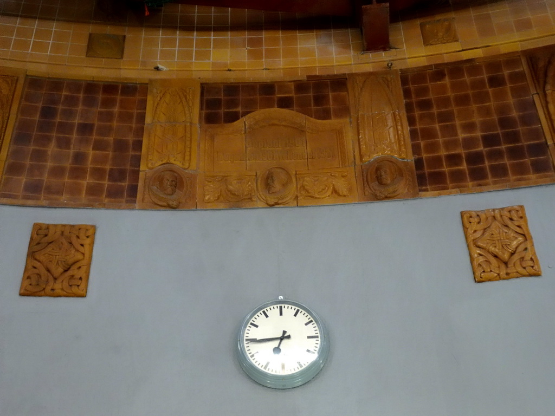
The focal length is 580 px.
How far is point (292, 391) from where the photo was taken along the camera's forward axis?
12.7ft

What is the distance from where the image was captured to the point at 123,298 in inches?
163

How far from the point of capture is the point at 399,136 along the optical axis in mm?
4688

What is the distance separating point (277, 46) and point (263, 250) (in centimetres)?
194

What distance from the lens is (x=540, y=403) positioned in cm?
367

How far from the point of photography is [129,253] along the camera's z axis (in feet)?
14.1

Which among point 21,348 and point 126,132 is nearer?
point 21,348

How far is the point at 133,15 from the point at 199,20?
1.94 feet

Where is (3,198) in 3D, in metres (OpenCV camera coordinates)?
(-2.06, -0.07, 4.34)

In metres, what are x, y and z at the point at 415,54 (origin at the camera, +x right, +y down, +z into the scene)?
(1.19, -1.33, 4.99)

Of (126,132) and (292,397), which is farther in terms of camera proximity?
(126,132)

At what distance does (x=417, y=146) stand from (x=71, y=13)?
10.6 feet

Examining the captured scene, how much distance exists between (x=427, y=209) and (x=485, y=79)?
1.27m

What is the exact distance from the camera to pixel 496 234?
417 cm

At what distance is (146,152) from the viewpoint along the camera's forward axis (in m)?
4.67

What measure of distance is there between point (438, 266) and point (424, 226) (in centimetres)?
32

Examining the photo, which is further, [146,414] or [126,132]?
[126,132]

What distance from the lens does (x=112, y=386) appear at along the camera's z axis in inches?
152

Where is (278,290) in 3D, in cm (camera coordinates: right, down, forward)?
(1, 60, 420)

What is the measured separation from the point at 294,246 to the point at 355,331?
770 mm

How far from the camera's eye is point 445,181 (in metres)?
4.46
